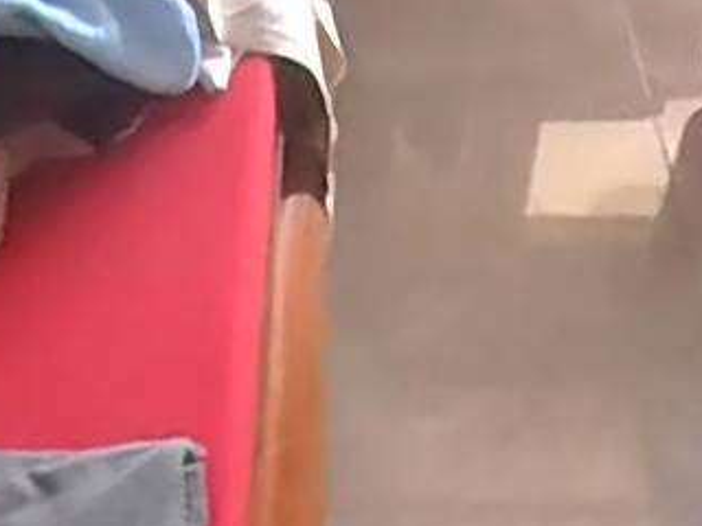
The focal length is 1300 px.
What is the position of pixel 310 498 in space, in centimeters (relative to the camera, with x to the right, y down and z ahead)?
(-2.7, 15.1, 84.1)

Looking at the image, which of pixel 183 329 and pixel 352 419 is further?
pixel 352 419

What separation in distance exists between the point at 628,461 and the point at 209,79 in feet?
2.019

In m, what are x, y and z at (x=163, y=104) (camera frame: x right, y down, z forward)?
(-0.115, -0.098, 0.790)

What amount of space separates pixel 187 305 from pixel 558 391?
657 millimetres

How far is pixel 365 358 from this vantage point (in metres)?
1.273

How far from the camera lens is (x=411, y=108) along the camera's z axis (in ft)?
5.964

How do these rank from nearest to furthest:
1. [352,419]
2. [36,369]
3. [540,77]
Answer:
[36,369], [352,419], [540,77]

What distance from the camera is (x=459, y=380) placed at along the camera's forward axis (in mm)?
1283

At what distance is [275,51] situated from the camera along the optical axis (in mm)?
851

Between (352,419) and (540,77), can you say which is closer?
(352,419)

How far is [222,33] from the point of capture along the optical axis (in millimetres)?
847

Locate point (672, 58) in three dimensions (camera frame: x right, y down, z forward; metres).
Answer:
(0.399, -0.258, 1.677)

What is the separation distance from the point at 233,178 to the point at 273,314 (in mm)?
88

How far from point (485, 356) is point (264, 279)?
586mm

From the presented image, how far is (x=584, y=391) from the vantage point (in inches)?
51.66

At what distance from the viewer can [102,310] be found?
72.4cm

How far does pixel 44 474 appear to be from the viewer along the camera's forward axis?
0.606m

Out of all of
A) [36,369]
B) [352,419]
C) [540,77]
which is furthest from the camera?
[540,77]

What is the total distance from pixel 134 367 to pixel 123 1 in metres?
0.220

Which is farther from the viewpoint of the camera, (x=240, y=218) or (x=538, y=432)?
(x=538, y=432)

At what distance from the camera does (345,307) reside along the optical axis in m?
1.291

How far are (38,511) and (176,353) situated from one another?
158mm
